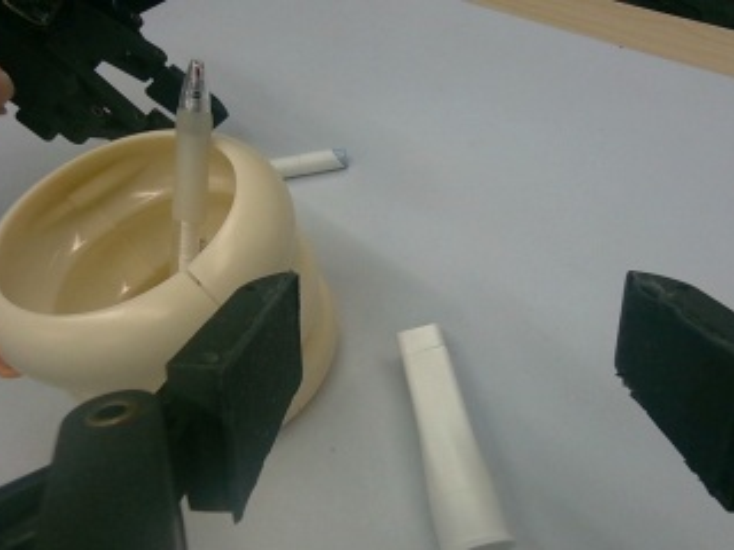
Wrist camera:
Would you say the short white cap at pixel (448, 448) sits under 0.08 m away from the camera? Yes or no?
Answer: No
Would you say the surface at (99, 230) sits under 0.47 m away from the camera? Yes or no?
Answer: Yes
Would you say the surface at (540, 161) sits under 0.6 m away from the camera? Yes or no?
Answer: Yes
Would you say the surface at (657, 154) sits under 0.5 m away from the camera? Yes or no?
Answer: Yes
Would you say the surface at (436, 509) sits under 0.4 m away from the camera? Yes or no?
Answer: Yes
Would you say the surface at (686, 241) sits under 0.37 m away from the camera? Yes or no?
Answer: Yes
